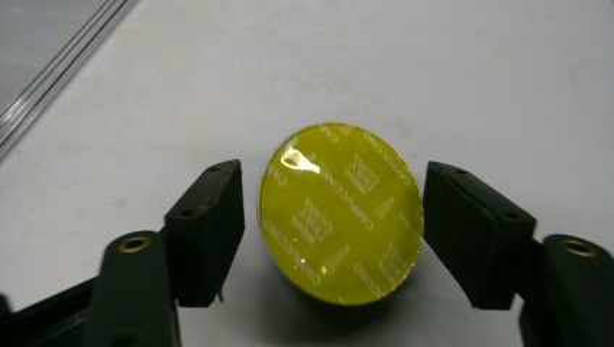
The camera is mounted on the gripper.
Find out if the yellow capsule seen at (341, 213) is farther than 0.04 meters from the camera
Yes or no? Yes.
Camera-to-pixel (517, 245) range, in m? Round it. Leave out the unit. 0.07
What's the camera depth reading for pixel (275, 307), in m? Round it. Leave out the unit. 0.11
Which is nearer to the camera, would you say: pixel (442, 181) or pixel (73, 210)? pixel (442, 181)
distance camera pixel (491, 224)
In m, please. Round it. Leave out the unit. 0.07
